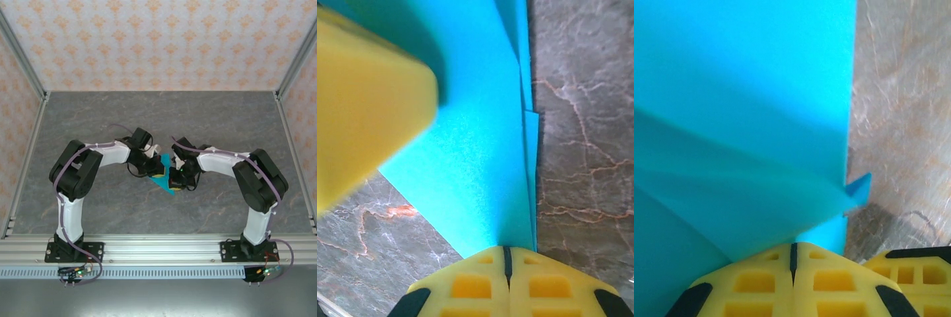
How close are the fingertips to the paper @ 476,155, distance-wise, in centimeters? 4.2 centimeters, roughly.
